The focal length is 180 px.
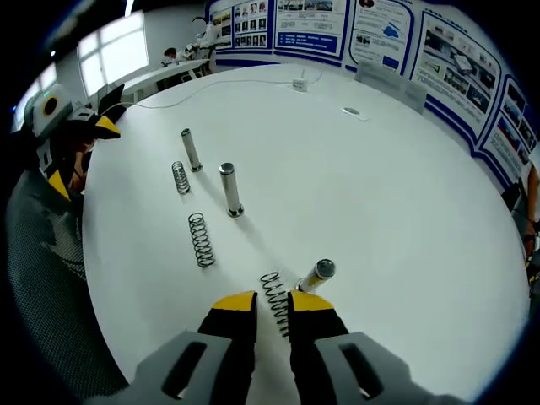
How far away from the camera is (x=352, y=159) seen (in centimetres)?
24.0

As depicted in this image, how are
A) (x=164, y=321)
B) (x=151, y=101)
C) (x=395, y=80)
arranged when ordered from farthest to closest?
(x=395, y=80)
(x=151, y=101)
(x=164, y=321)

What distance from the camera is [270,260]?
15.0cm

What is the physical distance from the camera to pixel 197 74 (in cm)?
168.7

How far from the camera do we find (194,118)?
31.0cm

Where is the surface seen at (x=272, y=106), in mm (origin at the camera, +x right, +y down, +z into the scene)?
(-3, -223, 345)

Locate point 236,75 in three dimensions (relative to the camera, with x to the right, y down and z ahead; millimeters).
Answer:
(-152, -552, 576)

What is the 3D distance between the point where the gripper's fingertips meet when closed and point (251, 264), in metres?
0.034

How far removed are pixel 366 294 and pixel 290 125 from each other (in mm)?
282

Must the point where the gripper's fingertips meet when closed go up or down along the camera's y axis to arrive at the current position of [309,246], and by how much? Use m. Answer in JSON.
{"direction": "up", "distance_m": 0.027}

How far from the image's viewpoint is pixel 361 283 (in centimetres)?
13.7

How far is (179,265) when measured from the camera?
5.54 inches

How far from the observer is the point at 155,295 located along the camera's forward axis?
12.0 cm

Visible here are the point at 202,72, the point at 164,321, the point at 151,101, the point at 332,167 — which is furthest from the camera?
the point at 202,72

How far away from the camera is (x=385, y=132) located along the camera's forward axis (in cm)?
32.3

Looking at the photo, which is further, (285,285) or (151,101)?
(151,101)

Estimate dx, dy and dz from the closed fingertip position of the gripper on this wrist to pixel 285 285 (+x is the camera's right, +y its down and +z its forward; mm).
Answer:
(6, 2, 11)

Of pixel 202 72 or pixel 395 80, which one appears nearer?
pixel 395 80

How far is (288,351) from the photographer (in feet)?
0.339

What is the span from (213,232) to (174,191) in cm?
8.1

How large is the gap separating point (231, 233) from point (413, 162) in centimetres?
35.1

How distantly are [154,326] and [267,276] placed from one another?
0.376 ft

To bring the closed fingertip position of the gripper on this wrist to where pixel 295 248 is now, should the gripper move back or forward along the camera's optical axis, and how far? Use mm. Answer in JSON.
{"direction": "forward", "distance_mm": 31}

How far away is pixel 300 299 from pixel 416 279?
0.479ft

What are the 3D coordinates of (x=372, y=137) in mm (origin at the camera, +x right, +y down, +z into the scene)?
(197, -140, 294)

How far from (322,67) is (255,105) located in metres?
2.264

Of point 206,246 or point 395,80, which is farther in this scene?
point 395,80
